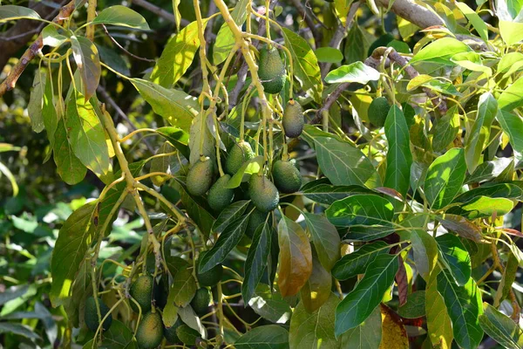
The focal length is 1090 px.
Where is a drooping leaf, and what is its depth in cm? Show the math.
Pixel: (397, 152)
Edges: (396, 106), (403, 195)
Size in pixels = sqrt((403 - 396)^2 + (195 - 106)^2) = 89 px
True size ≈ 17.3 cm
Distance from the camera = focal length * true size / size in pixels = 1090 * 17.3 / 89 = 211.9 cm
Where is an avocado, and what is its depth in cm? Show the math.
Pixel: (271, 70)
Edges: (268, 48), (275, 92)
Size in pixels = sqrt((275 - 268)^2 + (92 - 48)^2) = 45 px
True size ≈ 8.6 cm
Distance from the camera = focal length * true size / size in pixels = 1090 * 8.6 / 45 = 208.3 cm
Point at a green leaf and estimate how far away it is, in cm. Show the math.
Pixel: (71, 250)
Edges: (53, 305), (91, 201)
Size in pixels = sqrt((91 - 53)^2 + (305 - 201)^2) = 111 px
True size ≈ 23.7 cm
Distance from the camera = focal length * true size / size in pixels = 1090 * 23.7 / 111 = 232.7 cm
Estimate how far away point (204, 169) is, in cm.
208.9
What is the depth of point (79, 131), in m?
2.200
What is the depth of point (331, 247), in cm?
205.3
